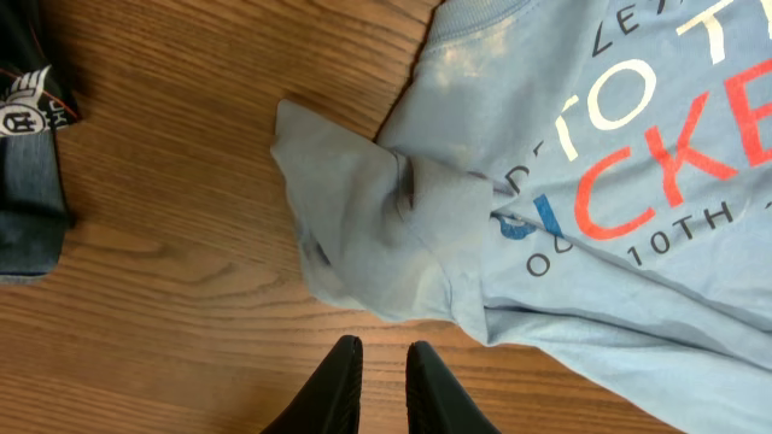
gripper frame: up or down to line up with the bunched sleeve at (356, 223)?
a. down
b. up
a
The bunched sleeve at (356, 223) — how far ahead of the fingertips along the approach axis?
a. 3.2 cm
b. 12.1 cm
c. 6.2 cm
b
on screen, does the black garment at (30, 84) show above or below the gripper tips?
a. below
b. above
b
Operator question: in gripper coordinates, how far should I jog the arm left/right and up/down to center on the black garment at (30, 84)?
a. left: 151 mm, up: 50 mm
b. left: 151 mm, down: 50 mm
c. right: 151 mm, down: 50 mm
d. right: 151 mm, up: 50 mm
a
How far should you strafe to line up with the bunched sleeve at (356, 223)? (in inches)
Left: 0.6 in.
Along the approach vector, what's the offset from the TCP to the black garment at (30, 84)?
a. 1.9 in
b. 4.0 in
b
